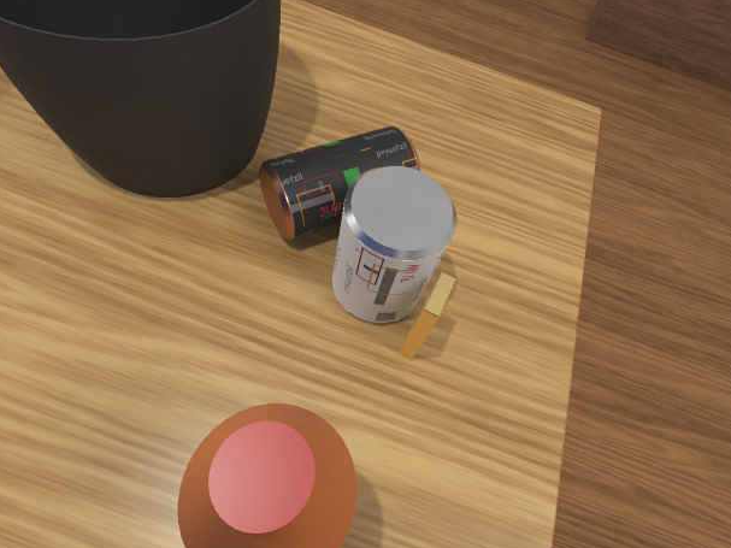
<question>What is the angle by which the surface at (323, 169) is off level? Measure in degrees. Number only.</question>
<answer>11</answer>
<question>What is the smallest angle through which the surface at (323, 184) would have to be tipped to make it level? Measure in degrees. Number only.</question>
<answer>32</answer>
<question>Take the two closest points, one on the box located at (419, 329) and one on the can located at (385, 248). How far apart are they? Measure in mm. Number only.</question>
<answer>7</answer>
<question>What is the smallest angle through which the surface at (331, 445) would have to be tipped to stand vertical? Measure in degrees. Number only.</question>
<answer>29</answer>
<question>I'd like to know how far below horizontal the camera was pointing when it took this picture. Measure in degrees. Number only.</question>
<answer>61</answer>
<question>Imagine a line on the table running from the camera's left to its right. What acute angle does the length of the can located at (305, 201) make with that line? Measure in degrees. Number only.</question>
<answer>27</answer>
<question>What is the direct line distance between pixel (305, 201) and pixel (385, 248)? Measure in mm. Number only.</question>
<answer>101</answer>
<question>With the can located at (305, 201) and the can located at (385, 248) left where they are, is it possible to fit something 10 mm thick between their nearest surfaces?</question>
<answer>yes</answer>
